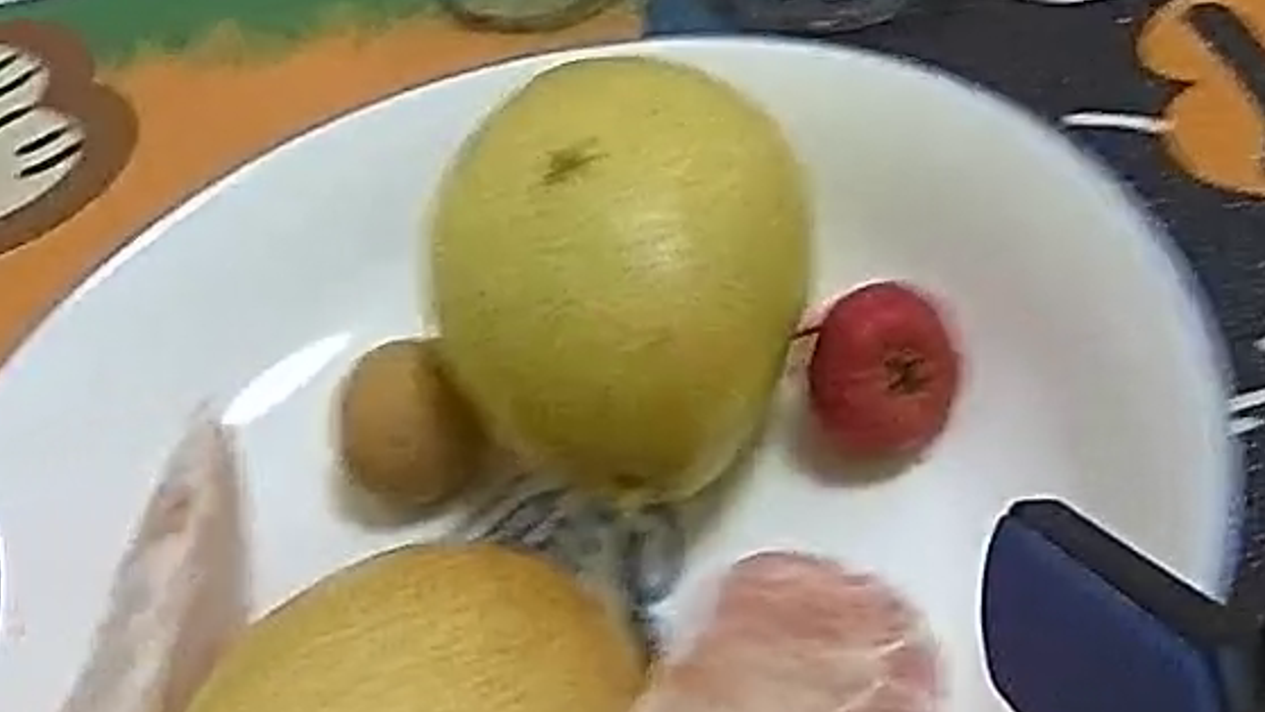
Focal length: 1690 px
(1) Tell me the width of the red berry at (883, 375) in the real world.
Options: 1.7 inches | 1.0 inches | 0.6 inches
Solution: 1.0 inches
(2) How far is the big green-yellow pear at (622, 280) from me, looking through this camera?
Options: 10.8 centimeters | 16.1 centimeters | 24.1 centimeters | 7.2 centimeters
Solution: 24.1 centimeters
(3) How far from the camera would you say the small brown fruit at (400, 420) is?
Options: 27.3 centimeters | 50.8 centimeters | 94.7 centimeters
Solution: 27.3 centimeters
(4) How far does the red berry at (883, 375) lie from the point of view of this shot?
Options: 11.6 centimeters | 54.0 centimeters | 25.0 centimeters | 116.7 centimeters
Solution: 25.0 centimeters
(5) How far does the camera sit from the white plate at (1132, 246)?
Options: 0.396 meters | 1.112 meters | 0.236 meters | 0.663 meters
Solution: 0.236 meters
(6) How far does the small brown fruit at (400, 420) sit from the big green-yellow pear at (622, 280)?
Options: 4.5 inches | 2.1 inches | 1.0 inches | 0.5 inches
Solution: 2.1 inches
